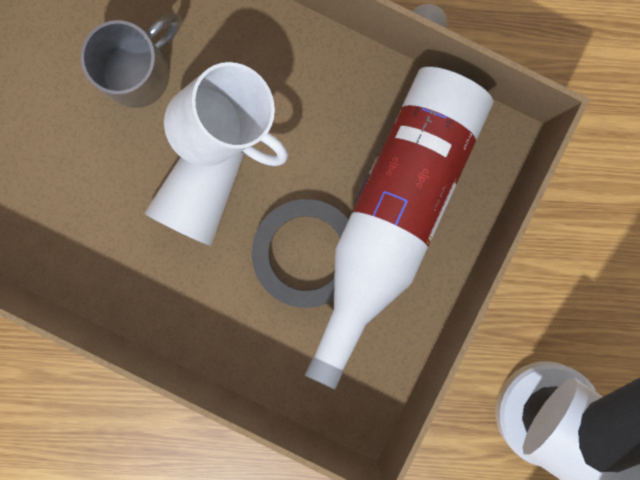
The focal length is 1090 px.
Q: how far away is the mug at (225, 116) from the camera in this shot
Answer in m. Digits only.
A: 1.061
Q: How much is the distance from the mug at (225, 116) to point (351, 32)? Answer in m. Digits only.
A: 0.169
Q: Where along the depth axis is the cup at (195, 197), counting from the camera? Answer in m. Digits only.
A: 1.054
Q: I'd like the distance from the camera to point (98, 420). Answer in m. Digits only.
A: 1.124
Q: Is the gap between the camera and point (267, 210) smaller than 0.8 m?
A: no
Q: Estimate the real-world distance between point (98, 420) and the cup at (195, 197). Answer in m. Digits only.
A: 0.262
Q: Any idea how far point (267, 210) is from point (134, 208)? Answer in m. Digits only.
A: 0.137
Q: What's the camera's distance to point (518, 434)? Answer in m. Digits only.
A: 1.089
